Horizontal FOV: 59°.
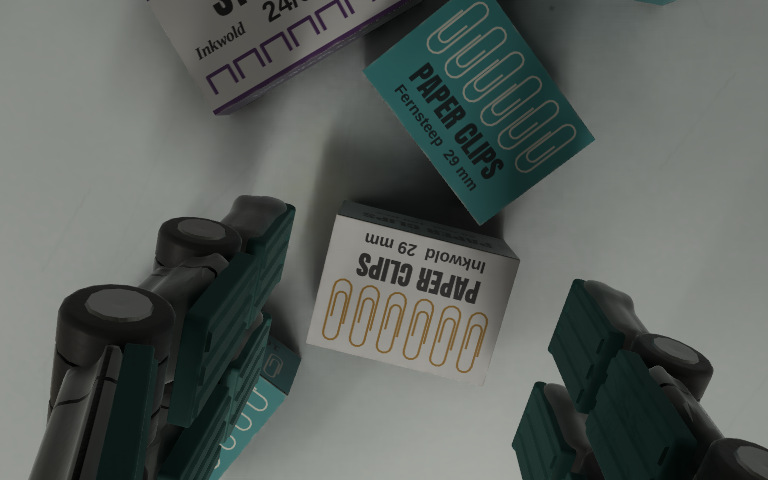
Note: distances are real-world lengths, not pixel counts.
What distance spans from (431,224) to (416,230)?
1.9cm

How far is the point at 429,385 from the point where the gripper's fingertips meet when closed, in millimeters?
82

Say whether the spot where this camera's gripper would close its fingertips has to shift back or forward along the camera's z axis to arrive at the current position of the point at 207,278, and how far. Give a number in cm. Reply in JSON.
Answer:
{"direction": "back", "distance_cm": 3.7}

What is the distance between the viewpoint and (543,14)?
0.665 feet

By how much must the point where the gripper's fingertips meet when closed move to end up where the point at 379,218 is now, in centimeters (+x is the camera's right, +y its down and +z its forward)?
(-0.7, -3.4, 4.9)

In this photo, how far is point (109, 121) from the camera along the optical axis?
0.211 m

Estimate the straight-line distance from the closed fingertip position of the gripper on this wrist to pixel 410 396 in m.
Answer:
0.084

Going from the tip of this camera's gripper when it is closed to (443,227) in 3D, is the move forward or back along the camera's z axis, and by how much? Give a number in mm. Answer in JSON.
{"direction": "forward", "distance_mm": 63}

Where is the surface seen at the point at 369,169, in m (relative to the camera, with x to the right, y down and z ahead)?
(-0.005, -0.022, 0.212)

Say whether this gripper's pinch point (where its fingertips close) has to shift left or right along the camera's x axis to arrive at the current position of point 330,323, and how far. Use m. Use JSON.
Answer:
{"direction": "left", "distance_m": 0.020}

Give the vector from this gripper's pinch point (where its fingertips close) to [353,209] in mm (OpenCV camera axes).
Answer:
(-14, -37, 53)

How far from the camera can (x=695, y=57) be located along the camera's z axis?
0.204m

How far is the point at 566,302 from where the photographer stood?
15.7 centimetres

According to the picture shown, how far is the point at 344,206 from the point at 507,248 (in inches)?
1.96

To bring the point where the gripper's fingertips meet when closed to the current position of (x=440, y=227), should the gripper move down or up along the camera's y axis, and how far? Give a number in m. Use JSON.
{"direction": "up", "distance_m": 0.031}

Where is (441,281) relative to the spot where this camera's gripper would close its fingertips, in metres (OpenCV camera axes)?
(0.011, -0.016, 0.042)

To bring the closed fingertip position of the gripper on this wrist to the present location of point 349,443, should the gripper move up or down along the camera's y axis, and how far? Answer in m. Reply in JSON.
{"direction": "down", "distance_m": 0.041}

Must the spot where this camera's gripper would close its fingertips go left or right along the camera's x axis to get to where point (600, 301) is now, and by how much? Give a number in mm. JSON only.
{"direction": "right", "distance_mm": 41}

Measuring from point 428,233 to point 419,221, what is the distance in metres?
0.018

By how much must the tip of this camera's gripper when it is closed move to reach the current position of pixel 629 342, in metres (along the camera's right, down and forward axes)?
(0.042, -0.008, -0.014)
